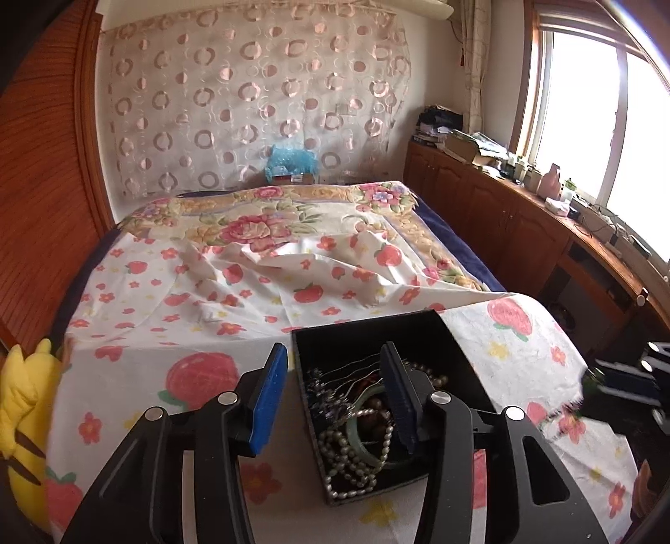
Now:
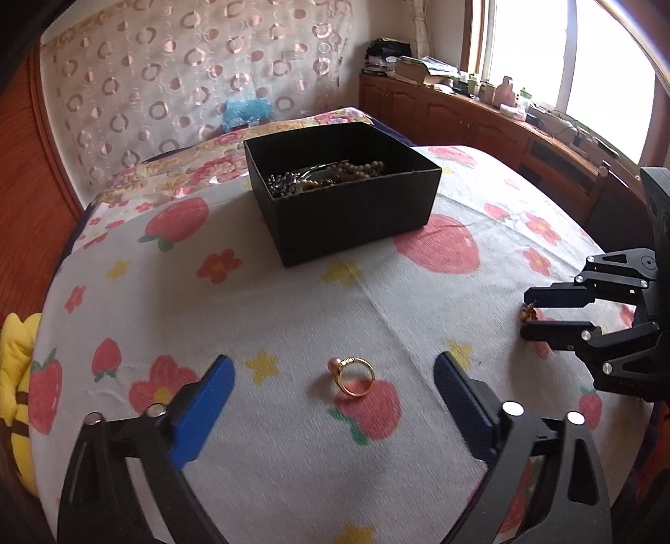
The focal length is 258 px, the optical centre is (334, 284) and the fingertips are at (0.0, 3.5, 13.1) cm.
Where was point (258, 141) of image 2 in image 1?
[309, 335]
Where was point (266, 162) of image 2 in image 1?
[315, 358]
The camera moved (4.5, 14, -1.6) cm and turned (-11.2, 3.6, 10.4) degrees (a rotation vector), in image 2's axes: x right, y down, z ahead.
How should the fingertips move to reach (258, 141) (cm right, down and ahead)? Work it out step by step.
Match in image 1: (309, 335)
Lens distortion: too large to triangulate
Estimated depth ≈ 20.8 cm
Right of the camera ≈ -7.2 cm
Down from the camera ≈ -13.5 cm
Offset = (right, down, depth) − fingertips = (-7.2, -13.5, 20.8) − (0.0, 3.5, 13.1) = (-7.2, -17.0, 7.7) cm
Between the fingers? no
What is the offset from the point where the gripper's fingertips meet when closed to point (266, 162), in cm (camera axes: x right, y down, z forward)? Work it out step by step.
Match in image 1: (315, 358)
Lens distortion: too large to triangulate
Estimated depth ≈ 22.5 cm
Right of the camera ≈ -6.7 cm
Down from the camera ≈ -11.9 cm
Offset = (right, down, depth) − fingertips = (-6.7, -11.9, 22.5) − (0.0, 3.5, 13.1) = (-6.7, -15.4, 9.4) cm
Between the fingers? no
